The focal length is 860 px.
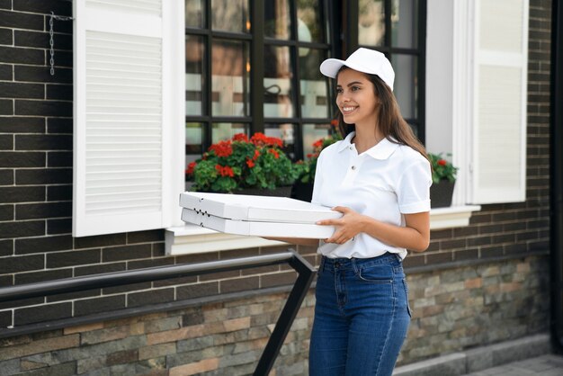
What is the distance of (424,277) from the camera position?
216 inches

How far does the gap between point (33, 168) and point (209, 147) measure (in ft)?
3.79

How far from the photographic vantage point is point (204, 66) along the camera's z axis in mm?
4770

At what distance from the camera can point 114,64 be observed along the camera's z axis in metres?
3.95

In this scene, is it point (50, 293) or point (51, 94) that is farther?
point (51, 94)

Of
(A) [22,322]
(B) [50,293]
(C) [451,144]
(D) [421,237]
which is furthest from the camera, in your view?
(C) [451,144]

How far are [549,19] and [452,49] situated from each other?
105 cm

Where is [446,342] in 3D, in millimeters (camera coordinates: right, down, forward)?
(1091, 1020, 5652)

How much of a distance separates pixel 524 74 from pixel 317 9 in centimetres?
160

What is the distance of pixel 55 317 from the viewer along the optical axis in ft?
12.7

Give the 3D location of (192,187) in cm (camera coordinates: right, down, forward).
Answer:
(-47, 0, 449)

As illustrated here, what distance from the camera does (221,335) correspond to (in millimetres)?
4516

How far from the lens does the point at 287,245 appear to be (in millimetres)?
4836

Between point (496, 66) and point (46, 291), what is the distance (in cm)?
424

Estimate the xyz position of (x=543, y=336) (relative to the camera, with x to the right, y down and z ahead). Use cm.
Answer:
(191, 109, 624)

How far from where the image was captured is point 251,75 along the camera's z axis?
4953 millimetres

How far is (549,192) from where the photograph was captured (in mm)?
6266

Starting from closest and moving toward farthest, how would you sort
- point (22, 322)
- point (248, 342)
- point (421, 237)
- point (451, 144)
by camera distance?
point (421, 237)
point (22, 322)
point (248, 342)
point (451, 144)

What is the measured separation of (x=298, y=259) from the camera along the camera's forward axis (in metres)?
2.85

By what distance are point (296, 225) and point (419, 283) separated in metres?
3.21

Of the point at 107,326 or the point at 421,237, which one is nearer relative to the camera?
the point at 421,237

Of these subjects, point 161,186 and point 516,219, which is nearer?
point 161,186

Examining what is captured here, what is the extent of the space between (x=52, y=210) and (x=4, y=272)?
35 cm
